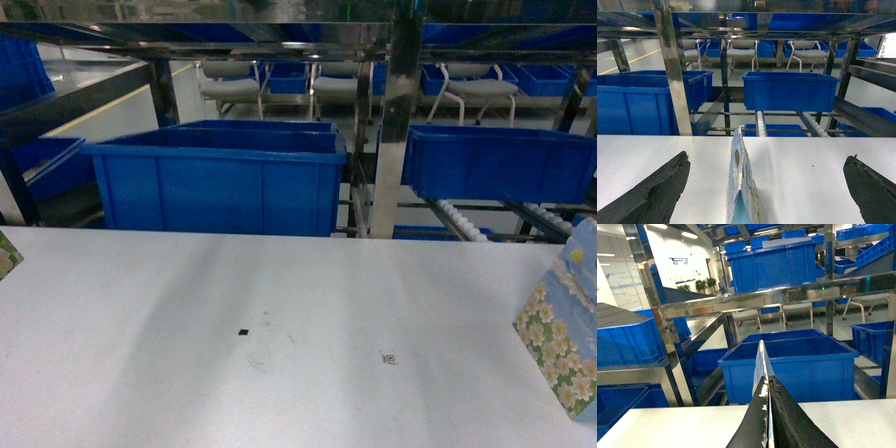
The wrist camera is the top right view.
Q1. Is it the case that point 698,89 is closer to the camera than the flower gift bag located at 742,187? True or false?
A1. false

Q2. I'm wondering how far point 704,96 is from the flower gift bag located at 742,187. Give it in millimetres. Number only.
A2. 877

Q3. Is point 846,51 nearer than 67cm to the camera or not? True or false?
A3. false

